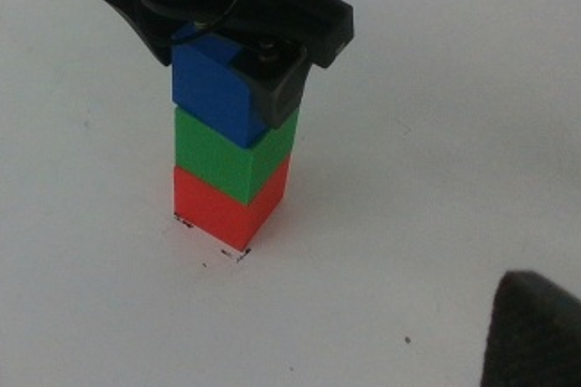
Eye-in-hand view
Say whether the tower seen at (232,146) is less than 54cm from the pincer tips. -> Yes.
